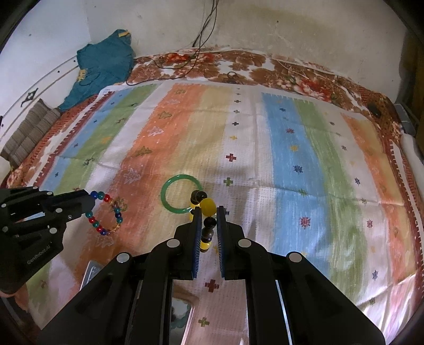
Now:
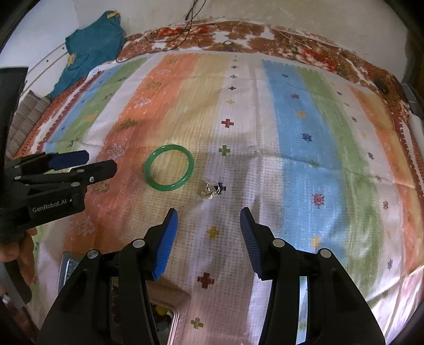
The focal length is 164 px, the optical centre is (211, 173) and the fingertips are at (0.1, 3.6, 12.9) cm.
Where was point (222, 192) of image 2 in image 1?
[226, 216]
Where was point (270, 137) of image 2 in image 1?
[266, 170]
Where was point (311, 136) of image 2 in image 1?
[302, 167]
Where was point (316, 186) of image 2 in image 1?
[303, 211]
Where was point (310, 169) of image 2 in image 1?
[299, 197]
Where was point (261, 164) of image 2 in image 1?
[258, 193]
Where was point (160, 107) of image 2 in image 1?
[171, 138]
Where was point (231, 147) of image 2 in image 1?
[234, 179]
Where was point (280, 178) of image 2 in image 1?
[273, 205]
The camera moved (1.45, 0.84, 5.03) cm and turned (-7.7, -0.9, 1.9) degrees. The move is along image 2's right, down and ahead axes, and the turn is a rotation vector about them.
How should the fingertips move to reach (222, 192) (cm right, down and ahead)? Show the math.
In image 1: (226, 216)
Lens distortion: small
Without the rotation = (226, 216) rotated by (7.7, 0.9, -1.9) degrees = (229, 193)
Parallax in x = 229 - 222 = 7 px, too small to triangulate
Estimated depth ≈ 20.5 cm
Right of the camera = (x - centre x) · depth / focal length = (222 - 211) · 20.5 / 164 = 1.4 cm
Down from the camera = (y - centre y) · depth / focal length = (192 - 173) · 20.5 / 164 = 2.4 cm
From the fingertips = (right, down, depth) - fingertips = (1.4, 2.4, 20.5) - (0.1, 3.6, 12.9) = (1.3, -1.2, 7.6) cm
Would the fingertips close on that exact spot? no
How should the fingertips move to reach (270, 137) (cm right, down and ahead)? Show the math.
In image 1: (266, 170)
Lens distortion: small
Without the rotation = (266, 170) rotated by (7.7, 0.9, -1.9) degrees = (269, 146)
Parallax in y = 146 - 137 = 9 px, too small to triangulate
Estimated depth ≈ 24.3 cm
Right of the camera ≈ 9.4 cm
Down from the camera ≈ -5.7 cm
From the fingertips = (right, down, depth) - fingertips = (9.4, -5.7, 24.3) - (0.1, 3.6, 12.9) = (9.3, -9.3, 11.4) cm
Would the fingertips close on that exact spot? no
